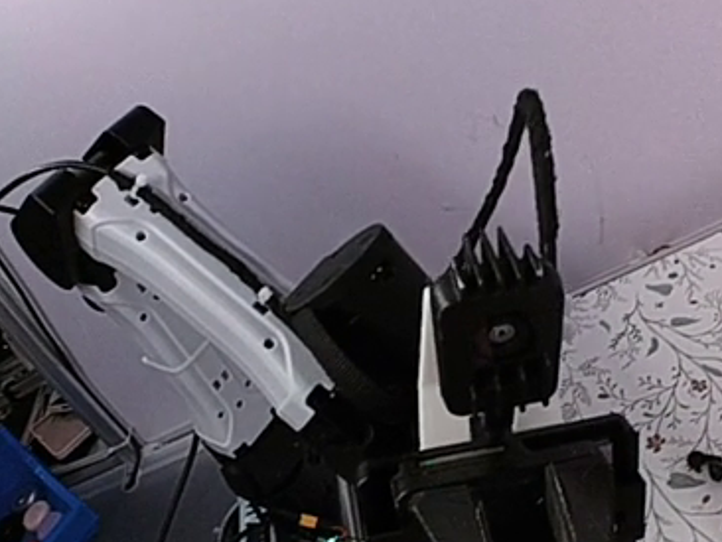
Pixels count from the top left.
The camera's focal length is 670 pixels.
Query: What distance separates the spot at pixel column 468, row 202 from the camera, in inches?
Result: 29.5 inches
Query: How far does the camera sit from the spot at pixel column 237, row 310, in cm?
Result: 36.0 centimetres
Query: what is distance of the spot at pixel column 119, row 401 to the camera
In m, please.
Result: 0.822 metres
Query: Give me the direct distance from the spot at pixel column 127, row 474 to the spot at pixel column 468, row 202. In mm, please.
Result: 555 millimetres
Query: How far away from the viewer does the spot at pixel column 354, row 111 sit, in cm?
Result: 68.4 centimetres
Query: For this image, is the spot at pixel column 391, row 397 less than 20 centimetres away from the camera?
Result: Nope
